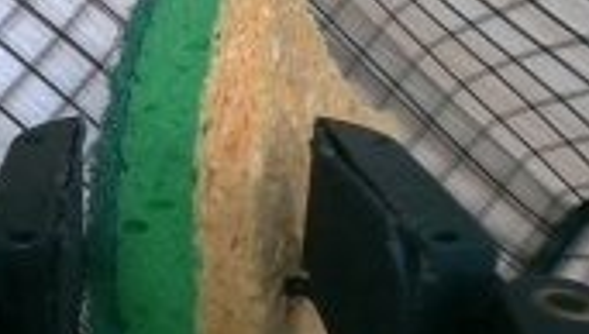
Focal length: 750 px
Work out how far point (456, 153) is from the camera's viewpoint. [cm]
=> around 21 centimetres
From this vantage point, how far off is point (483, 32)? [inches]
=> around 8 inches
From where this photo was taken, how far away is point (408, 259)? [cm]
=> around 8 centimetres
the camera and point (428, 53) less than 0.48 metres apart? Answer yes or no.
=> yes
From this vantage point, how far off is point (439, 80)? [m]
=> around 0.21 metres
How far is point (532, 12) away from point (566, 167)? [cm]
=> around 4 centimetres
